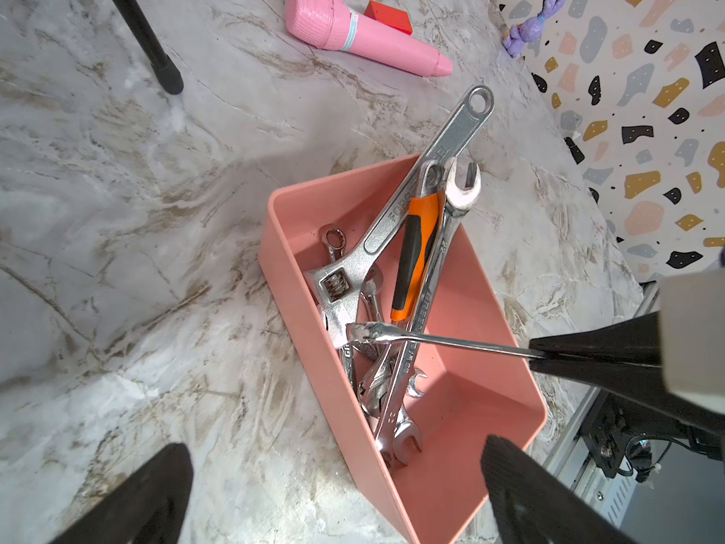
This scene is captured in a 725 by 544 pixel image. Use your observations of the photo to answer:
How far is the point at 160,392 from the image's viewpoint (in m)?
0.193

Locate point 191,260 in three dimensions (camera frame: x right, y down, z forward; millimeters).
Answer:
(-131, -8, 223)

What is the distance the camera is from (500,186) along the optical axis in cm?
46.4

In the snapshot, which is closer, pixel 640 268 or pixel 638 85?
pixel 638 85

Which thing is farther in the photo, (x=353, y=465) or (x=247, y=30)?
(x=247, y=30)

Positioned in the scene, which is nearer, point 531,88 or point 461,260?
point 461,260

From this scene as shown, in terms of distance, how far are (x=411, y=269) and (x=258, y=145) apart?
17.3cm

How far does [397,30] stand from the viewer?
1.249 feet

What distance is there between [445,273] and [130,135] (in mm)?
278

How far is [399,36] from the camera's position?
1.210 feet

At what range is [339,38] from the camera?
0.322m

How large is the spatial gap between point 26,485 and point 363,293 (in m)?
0.244

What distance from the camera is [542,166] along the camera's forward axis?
541mm

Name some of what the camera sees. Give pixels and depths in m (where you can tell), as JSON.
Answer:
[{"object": "thin silver wrench", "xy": [435, 340]}, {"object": "long adjustable wrench", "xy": [402, 206], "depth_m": 0.254}, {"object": "box", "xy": [284, 263]}]

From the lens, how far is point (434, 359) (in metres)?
0.320

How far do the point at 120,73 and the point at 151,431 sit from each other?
0.251 metres

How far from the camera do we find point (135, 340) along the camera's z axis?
193mm

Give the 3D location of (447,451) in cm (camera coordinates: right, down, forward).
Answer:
(7.2, 14.6, 26.7)
